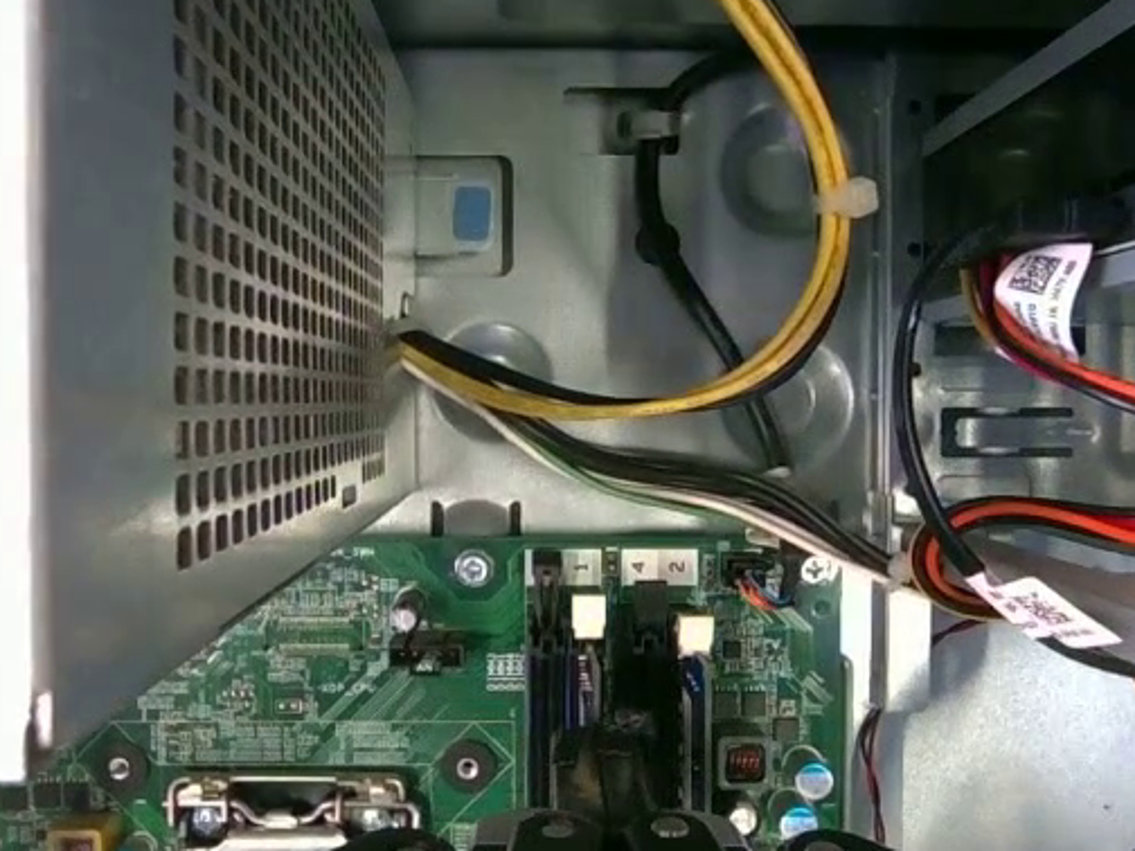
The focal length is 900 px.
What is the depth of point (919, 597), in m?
0.195
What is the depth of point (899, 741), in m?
0.205
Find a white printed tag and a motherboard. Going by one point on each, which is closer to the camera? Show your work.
White printed tag: at (1041, 282), depth ≈ 13.1 cm
Motherboard: at (404, 687), depth ≈ 19.1 cm
Comparison: 13.1 < 19.1
Closer to the camera: white printed tag
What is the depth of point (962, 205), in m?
0.177
